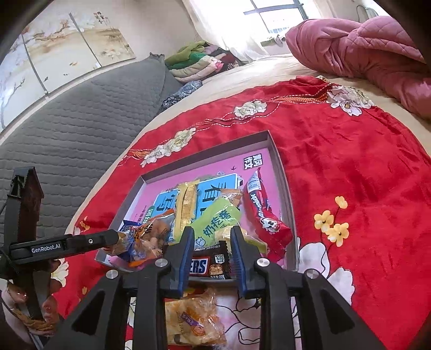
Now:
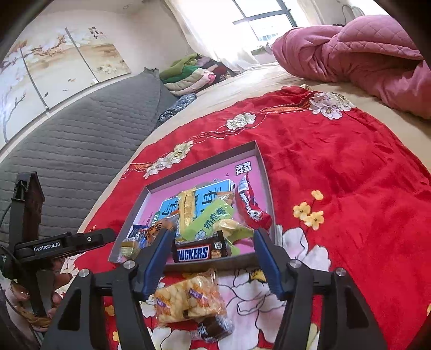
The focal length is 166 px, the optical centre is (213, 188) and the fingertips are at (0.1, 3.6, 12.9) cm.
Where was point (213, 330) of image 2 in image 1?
out of view
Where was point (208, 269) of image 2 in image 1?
[206, 289]
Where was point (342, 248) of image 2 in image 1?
[368, 272]
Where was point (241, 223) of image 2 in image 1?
[250, 233]
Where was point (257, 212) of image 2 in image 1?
[272, 221]
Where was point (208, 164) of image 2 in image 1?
[212, 154]
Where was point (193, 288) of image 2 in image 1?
[186, 312]
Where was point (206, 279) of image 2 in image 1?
[203, 301]
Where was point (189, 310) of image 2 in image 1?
[181, 335]
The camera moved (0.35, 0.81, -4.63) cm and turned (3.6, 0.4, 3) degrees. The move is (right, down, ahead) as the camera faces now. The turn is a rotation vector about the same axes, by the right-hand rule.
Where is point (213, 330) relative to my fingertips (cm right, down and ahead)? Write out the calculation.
Match in image 1: out of view, so can't triangulate
Depth ≈ 11.7 cm
Right of the camera ≈ 0.0 cm
Down from the camera ≈ 13.8 cm
Offset = (right, down, depth) − fingertips = (0.0, 13.8, 11.7) − (0.1, 3.6, 12.9) = (-0.1, 10.2, -1.2) cm
Between the fingers? no
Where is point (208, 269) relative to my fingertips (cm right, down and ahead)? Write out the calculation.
Match in image 1: (206, 289)
Lens distortion: too large to triangulate
Depth ≈ 17.9 cm
Right of the camera ≈ -0.6 cm
Down from the camera ≈ 9.5 cm
Offset = (right, down, depth) − fingertips = (-0.6, 9.5, 17.9) − (0.1, 3.6, 12.9) = (-0.7, 5.9, 5.0) cm
Between the fingers? no
